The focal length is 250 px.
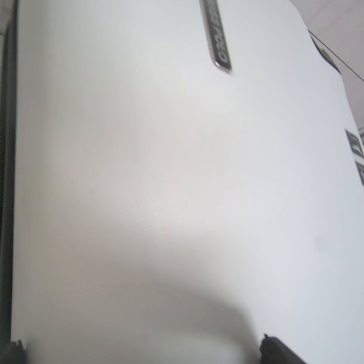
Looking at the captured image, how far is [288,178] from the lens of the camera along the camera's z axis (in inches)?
6.08

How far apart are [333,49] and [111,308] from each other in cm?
58.0

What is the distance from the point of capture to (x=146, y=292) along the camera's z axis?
0.276ft

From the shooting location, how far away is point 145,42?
0.124 m

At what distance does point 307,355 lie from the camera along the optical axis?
0.116 m

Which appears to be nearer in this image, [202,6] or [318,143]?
[202,6]

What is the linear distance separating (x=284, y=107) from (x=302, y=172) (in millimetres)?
44

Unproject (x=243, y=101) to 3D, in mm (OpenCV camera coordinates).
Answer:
(32, -41, 155)

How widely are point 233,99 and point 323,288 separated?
103 millimetres

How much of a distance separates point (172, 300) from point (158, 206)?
3.2cm

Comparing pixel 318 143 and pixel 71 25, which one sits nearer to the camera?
pixel 71 25

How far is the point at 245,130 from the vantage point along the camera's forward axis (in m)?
0.146

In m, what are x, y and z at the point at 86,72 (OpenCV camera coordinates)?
(-0.040, -0.042, 0.104)

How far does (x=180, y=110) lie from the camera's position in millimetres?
121

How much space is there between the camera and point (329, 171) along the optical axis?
0.195 m

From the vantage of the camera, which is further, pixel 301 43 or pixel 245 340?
pixel 301 43

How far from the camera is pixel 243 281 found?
108mm
